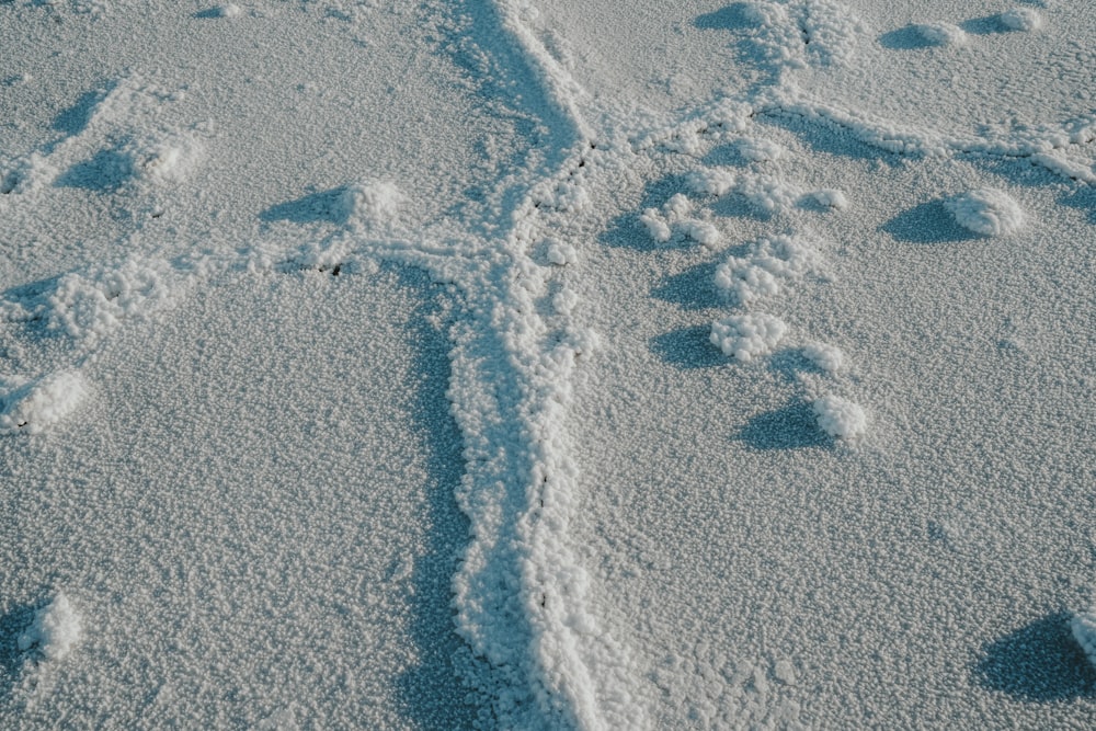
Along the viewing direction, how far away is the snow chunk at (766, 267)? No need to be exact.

1.1 meters

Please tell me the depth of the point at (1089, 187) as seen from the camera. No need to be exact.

1.2 meters

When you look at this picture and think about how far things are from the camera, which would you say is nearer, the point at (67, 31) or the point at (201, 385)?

the point at (201, 385)

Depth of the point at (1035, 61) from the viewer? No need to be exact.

1.4 meters

